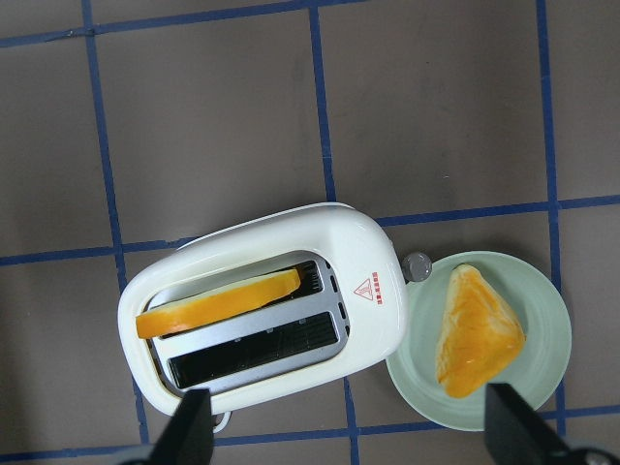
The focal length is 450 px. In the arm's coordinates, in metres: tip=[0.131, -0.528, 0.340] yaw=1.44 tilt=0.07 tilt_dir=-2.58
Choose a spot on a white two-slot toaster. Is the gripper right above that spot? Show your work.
White two-slot toaster: at (341, 324)
Spot straight below the gripper: (339, 299)
Gap right in the picture ≈ 0.001 m
Gap up in the picture ≈ -0.019 m
Picture right, in the arm's axes = (cos(yaw), sin(yaw)) = (cos(1.44), sin(1.44)) = (0.130, 0.991)
Picture up, in the arm's axes = (-sin(yaw), cos(yaw)) = (-0.991, 0.130)
Move = gap right × picture right + gap up × picture up = 0.001 × (0.130, 0.991) + (-0.019) × (-0.991, 0.130) = (0.019, -0.001) m
Goal = tip + move = (0.131, -0.528) + (0.019, -0.001) = (0.150, -0.529) m
Length of the move = √(0.019² + (-0.001)²) = 0.019 m
Lined up (within 0.02 m)? 0.019 < 0.02, so yes
